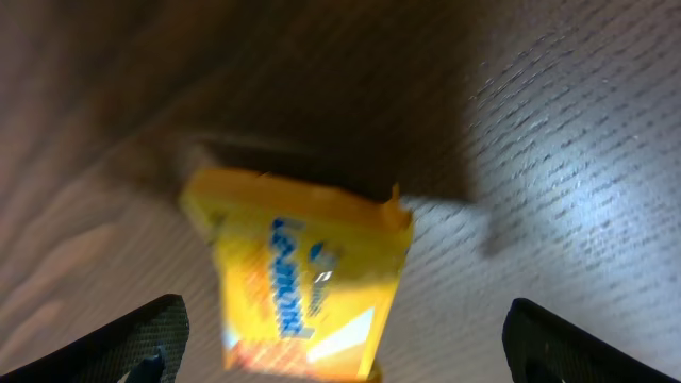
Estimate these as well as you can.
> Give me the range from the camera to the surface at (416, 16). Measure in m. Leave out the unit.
0.080
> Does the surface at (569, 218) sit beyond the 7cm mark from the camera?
Yep
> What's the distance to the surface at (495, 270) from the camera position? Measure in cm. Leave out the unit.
11.2
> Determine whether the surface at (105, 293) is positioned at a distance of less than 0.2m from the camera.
Yep
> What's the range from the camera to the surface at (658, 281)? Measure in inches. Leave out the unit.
4.2
